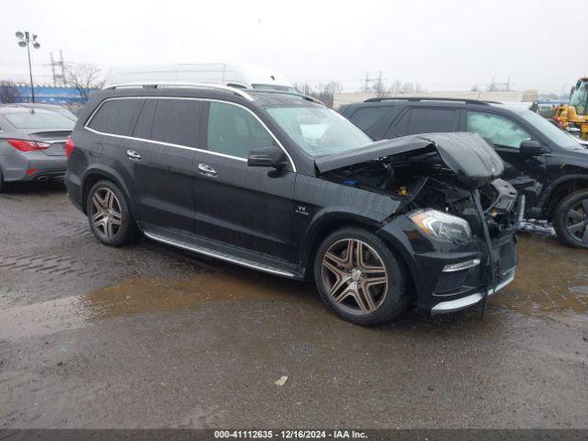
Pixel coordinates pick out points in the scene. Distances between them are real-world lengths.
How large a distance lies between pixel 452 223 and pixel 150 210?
310cm

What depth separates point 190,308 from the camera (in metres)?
4.05

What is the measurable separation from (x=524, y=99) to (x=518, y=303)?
55728 mm

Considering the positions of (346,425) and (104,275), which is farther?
(104,275)

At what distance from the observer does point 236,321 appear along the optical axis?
384cm

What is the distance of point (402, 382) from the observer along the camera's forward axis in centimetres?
306

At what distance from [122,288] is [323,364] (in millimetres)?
2213

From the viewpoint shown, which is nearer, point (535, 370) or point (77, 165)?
point (535, 370)

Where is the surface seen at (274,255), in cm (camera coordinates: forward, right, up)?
(422, -18, -31)

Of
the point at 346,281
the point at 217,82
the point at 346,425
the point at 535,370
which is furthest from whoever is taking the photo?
the point at 217,82

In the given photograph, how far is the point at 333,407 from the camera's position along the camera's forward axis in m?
2.79

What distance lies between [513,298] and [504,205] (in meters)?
0.98

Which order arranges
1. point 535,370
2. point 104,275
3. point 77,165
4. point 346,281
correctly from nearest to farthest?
1. point 535,370
2. point 346,281
3. point 104,275
4. point 77,165

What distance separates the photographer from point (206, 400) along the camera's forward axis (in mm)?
2826

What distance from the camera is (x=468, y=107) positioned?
6.73 meters

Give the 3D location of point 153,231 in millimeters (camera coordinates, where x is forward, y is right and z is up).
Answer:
(5125, -1512, -114)

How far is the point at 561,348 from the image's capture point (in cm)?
352

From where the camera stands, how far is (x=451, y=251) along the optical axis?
3443mm

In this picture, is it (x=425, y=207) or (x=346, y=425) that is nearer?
(x=346, y=425)

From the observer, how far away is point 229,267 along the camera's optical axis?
16.5 ft

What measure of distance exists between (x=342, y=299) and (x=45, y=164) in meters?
6.65

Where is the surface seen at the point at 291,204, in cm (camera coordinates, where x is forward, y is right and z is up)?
(400, -2, 14)

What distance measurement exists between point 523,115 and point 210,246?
469 centimetres
